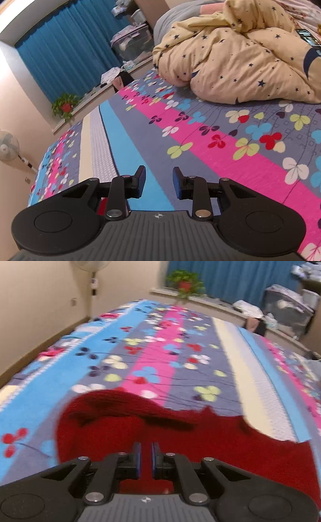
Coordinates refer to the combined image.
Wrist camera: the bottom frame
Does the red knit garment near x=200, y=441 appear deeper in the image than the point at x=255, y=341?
No

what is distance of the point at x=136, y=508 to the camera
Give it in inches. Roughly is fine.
2 in

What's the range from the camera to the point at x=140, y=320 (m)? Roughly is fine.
0.82 m

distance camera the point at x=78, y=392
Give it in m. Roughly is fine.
0.36 m

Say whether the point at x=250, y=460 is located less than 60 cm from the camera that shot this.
Yes

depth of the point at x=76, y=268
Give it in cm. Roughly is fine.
129 cm

